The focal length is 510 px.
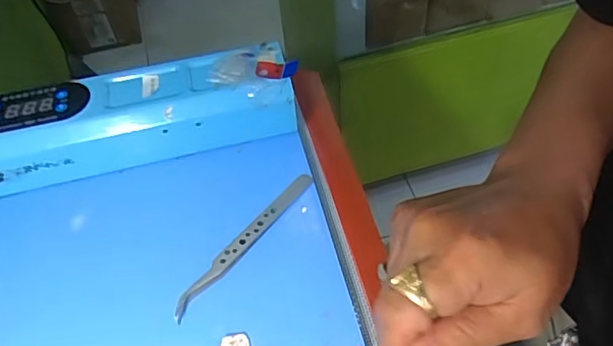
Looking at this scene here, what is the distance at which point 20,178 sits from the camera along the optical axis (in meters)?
0.331

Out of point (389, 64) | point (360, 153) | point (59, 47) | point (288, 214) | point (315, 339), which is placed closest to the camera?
point (315, 339)

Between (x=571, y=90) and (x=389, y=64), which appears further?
(x=389, y=64)

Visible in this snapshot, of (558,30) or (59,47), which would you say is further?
(59,47)

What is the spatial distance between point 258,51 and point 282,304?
168mm

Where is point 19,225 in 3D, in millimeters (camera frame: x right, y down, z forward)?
(-179, 33, 328)

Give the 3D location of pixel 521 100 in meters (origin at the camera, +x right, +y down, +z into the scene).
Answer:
(0.494, -0.167, 1.165)

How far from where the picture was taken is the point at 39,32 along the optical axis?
141.3cm

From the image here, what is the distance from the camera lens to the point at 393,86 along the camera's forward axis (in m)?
1.021

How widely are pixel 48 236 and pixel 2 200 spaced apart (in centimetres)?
4.4

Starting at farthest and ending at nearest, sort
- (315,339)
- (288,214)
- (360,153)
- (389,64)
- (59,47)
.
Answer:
(59,47), (360,153), (389,64), (288,214), (315,339)

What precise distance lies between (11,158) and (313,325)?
208 mm

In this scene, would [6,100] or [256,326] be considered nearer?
[256,326]

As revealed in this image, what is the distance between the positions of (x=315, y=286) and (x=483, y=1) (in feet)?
2.648

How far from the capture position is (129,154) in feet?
1.113

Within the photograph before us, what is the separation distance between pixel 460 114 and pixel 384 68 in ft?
0.888

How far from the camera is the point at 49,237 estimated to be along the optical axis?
32.2 cm

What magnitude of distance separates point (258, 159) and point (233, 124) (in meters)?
0.030

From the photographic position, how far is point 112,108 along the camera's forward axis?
0.324 meters

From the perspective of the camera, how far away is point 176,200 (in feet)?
1.120

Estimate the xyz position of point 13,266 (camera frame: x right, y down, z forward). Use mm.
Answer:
(-173, 55, 311)

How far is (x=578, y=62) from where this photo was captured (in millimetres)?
353

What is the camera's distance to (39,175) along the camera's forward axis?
333 mm
